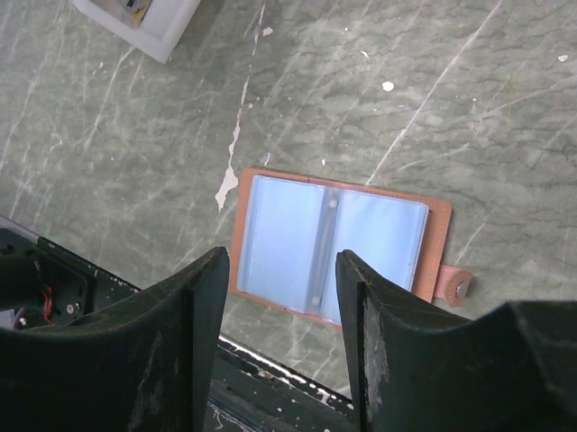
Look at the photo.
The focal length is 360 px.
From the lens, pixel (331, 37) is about 0.26 metres away.
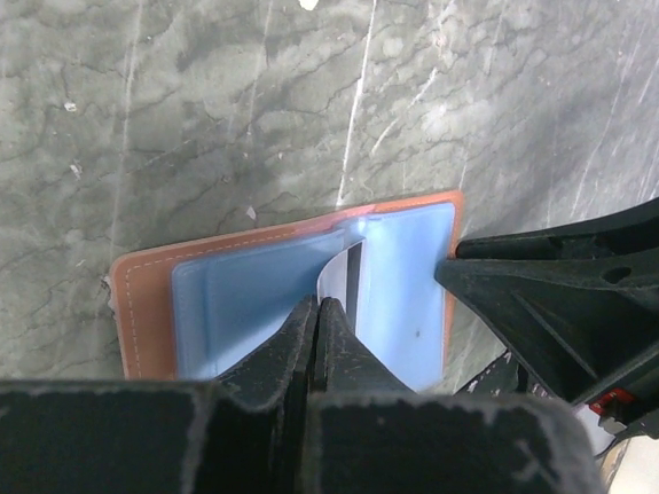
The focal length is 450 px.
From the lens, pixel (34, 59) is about 0.10 metres away.
